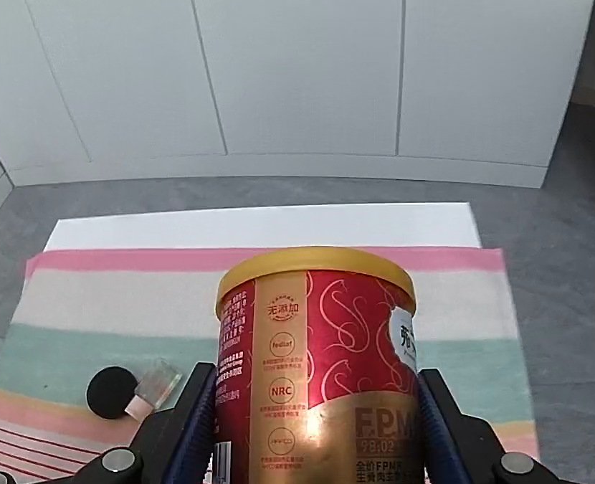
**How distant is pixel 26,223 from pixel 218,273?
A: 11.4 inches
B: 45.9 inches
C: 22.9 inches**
B: 45.9 inches

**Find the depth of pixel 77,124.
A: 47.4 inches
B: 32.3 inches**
A: 47.4 inches

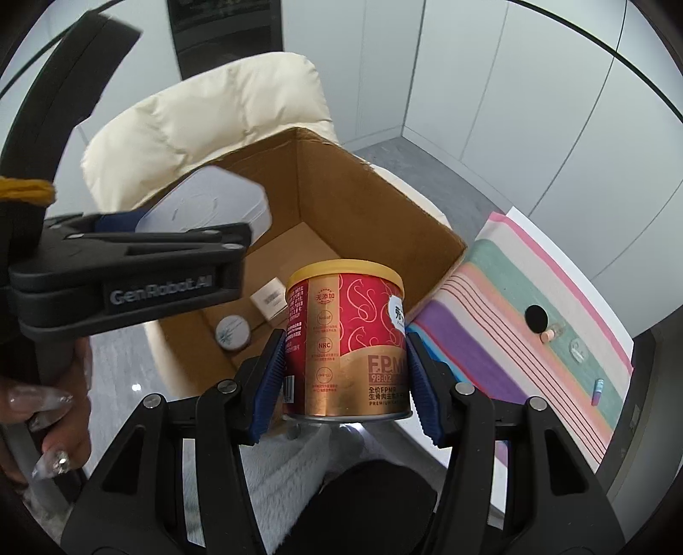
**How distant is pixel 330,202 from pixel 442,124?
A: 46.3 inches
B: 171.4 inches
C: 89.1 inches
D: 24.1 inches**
A: 46.3 inches

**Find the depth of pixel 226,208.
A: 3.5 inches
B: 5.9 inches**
B: 5.9 inches

